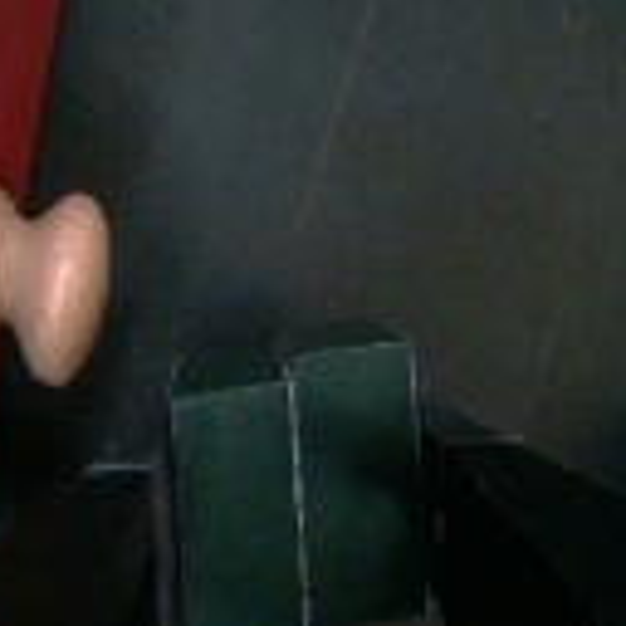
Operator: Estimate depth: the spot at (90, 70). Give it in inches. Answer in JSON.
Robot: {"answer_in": 6.1}
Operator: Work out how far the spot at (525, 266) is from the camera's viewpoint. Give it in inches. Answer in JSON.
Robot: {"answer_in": 7.0}
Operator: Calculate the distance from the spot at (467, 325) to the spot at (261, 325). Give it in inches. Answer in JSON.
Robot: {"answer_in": 1.9}
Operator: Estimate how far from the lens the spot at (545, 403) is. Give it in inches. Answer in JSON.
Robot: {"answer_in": 7.2}
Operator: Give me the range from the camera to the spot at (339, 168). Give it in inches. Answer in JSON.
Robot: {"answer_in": 6.6}
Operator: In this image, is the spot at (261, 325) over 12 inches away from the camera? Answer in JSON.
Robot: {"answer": false}
